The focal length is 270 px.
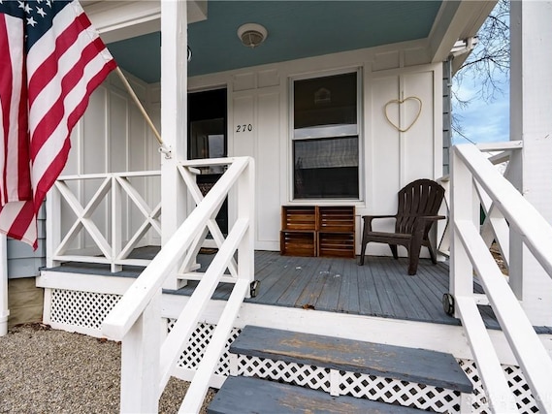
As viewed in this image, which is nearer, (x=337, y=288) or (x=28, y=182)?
(x=28, y=182)

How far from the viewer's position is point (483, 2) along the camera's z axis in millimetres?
2200

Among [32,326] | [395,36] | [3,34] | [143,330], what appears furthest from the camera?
[395,36]

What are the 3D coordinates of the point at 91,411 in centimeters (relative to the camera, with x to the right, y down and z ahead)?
(-108, 120, 156)

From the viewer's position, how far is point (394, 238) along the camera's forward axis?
252cm

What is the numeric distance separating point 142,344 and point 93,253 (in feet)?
9.34

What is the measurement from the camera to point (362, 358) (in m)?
1.39

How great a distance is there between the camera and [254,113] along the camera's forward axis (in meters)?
3.74

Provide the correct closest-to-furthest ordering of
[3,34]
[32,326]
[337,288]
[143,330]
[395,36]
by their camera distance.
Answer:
[143,330], [3,34], [337,288], [32,326], [395,36]

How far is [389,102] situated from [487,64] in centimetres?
394

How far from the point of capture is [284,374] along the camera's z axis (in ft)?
4.90

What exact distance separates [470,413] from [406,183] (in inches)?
93.4

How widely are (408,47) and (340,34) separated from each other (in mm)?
842

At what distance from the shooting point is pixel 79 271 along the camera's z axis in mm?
2440

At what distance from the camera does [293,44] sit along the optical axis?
3195 millimetres

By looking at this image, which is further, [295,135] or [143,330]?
[295,135]

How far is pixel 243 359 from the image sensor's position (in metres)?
1.60

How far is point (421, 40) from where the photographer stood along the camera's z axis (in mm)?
3159

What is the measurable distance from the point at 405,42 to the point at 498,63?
369 cm

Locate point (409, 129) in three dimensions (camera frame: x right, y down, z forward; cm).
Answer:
(155, -90, 325)

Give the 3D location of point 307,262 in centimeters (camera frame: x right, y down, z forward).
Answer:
(32, 58, 289)

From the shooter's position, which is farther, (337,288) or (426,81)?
(426,81)

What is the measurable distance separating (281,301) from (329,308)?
29cm
